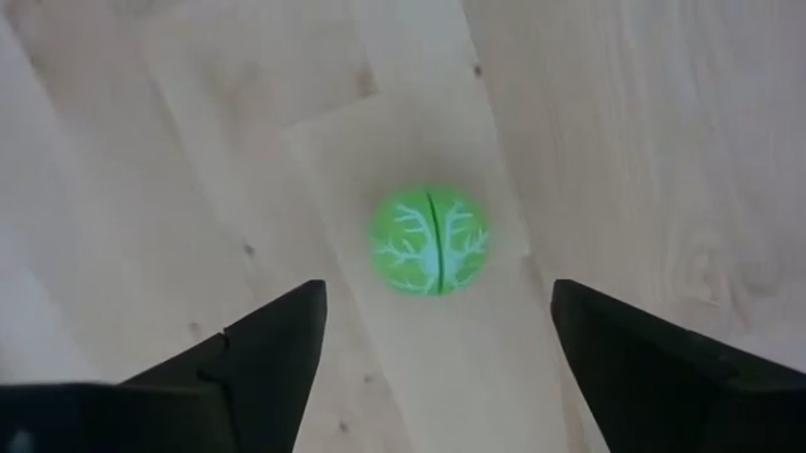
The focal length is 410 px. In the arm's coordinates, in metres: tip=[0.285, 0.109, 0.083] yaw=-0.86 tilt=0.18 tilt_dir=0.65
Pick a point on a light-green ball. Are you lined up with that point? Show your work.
Light-green ball: at (430, 242)
Going straight down, the gripper lands at: (431, 256)
Error right in the picture ≈ 0.000 m
Error up in the picture ≈ 0.006 m
Picture right, in the arm's axes = (cos(yaw), sin(yaw)) = (cos(-0.86), sin(-0.86)) = (0.652, -0.758)
Picture up, in the arm's axes = (-sin(yaw), cos(yaw)) = (0.758, 0.652)
Move = error right × picture right + error up × picture up = 0.000 × (0.652, -0.758) + 0.006 × (0.758, 0.652) = (0.005, 0.004) m
New position = tip + move = (0.285, 0.109) + (0.005, 0.004) = (0.290, 0.113) m
Length of the move = √(0.005² + 0.004²) = 0.006 m
Lined up (within 0.02 m)? 0.006 < 0.02, so yes
